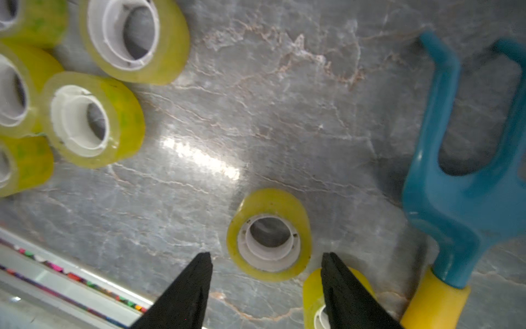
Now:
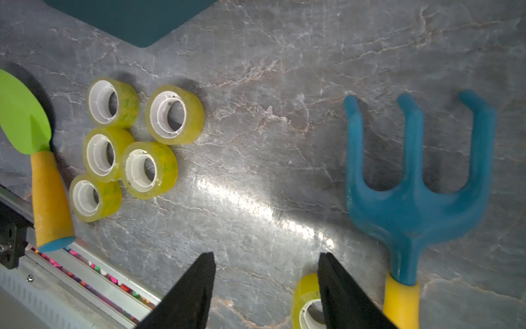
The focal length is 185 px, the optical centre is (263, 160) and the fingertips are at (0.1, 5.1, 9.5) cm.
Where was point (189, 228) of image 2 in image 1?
[164, 208]
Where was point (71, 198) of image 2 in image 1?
out of view
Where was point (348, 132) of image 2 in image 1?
[433, 87]
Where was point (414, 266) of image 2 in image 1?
[471, 267]
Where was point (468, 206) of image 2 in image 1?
out of view
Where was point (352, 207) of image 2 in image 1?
[408, 193]
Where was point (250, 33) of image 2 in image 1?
out of view
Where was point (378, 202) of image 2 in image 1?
[449, 190]
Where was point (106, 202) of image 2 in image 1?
[25, 168]
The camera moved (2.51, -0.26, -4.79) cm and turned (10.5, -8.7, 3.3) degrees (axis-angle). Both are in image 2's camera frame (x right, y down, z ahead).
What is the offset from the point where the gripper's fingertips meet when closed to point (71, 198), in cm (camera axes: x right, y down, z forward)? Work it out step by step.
Match in image 1: out of view, so can't triangulate
Depth ≈ 18.6 cm
Right of the camera ≈ -19.4 cm
Down from the camera ≈ 3.6 cm
Offset = (right, down, depth) - fingertips = (-19.4, 3.6, 18.6) - (0.1, 5.1, 9.5) = (-19.5, -1.5, 9.1) cm
Between the fingers? no
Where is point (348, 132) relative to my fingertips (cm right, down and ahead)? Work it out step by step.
Match in image 1: (433, 87)
Lens distortion: small
Without the rotation = (433, 87) rotated by (-10.5, 8.7, -3.3) degrees = (475, 104)
Disparity in x = 475 - 348 = 127 px
Pixels from centre = 475 - 263 = 212 px
Depth = (focal length · move right - pixels from centre · move ahead) / disparity = (185 · 2.51 - 212 · (-4.79)) / 127 = (464.35 - (-1015.48)) / 127 = 1479.83 / 127 = 11.7 cm
Right of the camera ≈ 5.4 cm
Down from the camera ≈ -1.6 cm
Offset = (right, down, depth) - fingertips = (5.4, -1.6, 11.7) - (0.1, 5.1, 9.5) = (5.3, -6.7, 2.2) cm
Between the fingers? no
